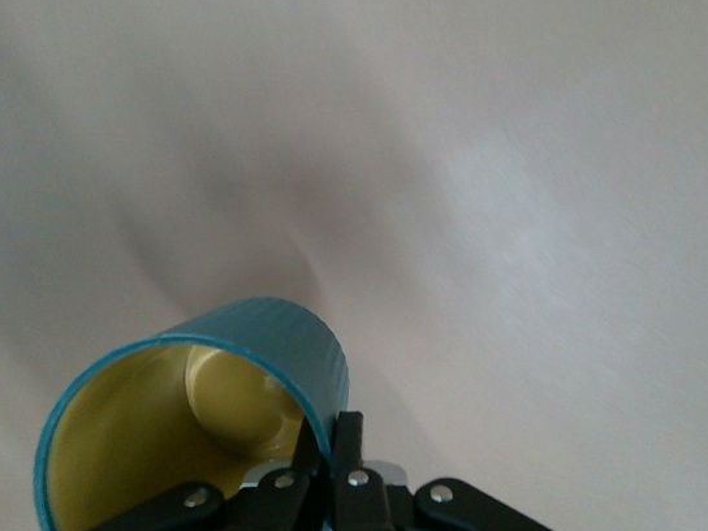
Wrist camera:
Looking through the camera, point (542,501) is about 29 cm away.
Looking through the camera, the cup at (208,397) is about 21 cm away.
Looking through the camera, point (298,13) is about 26 cm away.
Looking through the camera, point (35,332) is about 31 cm away.
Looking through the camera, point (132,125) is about 28 cm away.
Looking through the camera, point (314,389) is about 14 cm away.
